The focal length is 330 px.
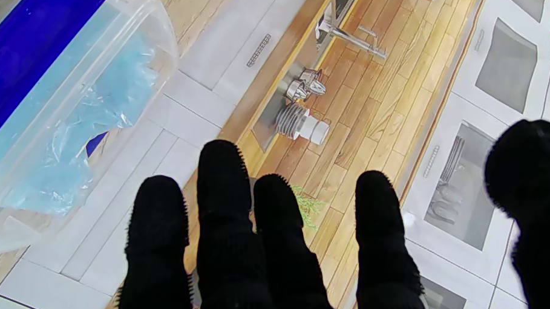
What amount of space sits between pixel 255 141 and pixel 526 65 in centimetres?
62.5

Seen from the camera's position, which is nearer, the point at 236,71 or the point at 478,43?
the point at 236,71

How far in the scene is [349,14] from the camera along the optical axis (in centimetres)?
67.1

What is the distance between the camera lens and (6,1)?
22.1 cm

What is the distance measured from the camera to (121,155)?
0.529m

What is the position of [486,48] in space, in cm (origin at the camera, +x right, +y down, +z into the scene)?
(45.9, -23.0, 68.5)

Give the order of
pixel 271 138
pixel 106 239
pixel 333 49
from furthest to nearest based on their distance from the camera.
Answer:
pixel 333 49 → pixel 271 138 → pixel 106 239

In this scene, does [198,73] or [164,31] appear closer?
[164,31]

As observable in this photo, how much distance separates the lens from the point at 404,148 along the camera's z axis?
59.1 cm

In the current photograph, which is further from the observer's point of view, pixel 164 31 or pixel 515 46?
pixel 515 46

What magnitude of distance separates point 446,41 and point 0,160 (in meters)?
0.738

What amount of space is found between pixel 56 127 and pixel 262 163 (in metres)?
0.375

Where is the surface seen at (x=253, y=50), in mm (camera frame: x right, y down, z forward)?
(-36, -191, 625)

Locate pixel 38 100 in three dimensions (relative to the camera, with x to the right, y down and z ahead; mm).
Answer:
(-138, -31, 208)

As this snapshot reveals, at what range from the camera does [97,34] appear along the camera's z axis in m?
0.218

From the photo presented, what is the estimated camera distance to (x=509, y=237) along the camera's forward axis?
0.548m

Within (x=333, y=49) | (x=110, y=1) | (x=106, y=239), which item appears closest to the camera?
(x=110, y=1)

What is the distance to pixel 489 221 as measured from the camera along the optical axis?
55.3 cm

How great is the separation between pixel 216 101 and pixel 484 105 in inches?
20.63

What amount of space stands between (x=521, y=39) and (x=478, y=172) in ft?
1.224

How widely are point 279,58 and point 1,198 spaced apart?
49.8cm

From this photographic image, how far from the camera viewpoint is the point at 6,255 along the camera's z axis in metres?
0.413

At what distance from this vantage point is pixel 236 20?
63.0 centimetres
